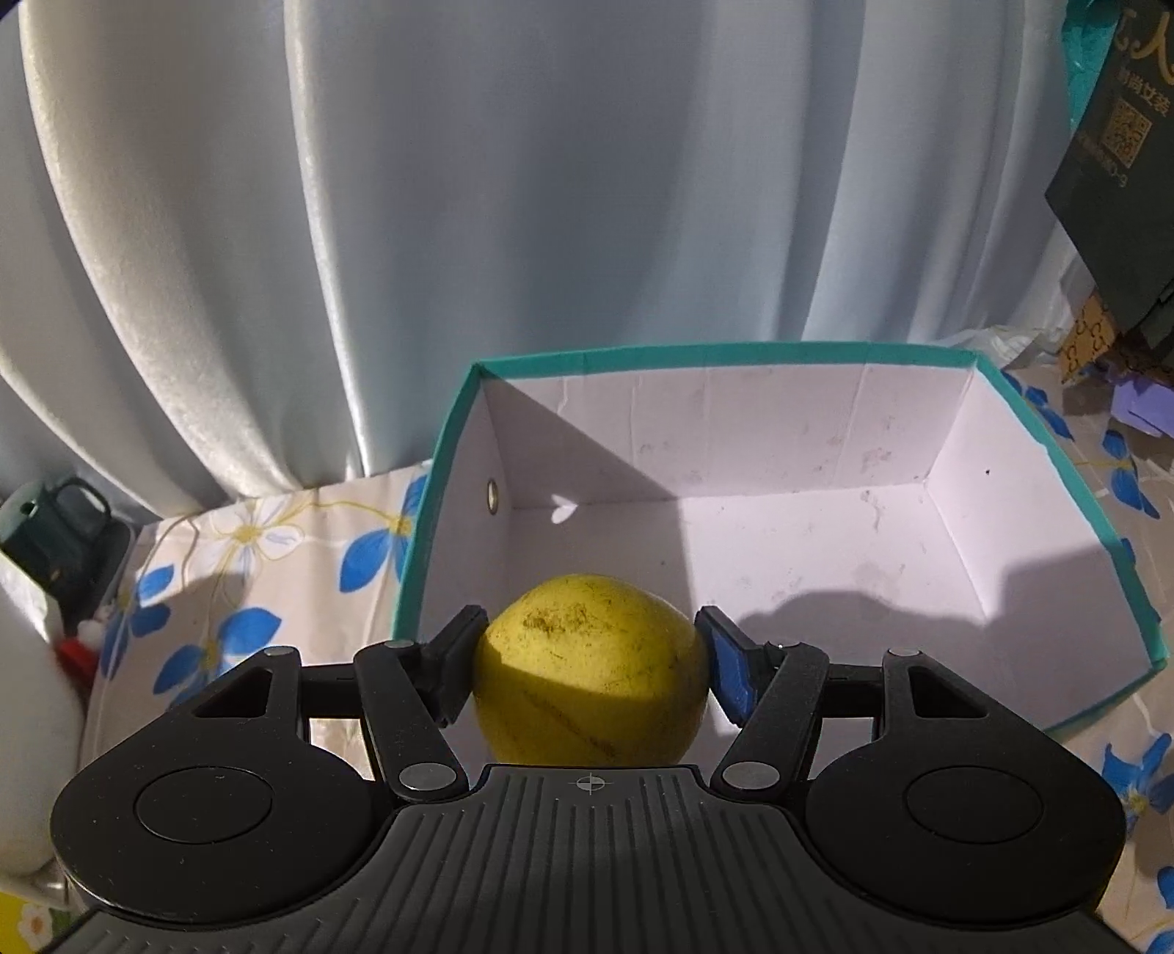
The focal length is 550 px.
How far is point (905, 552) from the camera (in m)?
0.289
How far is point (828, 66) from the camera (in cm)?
24.6
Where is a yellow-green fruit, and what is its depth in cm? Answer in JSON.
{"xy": [588, 671], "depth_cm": 10.5}
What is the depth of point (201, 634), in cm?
28.1
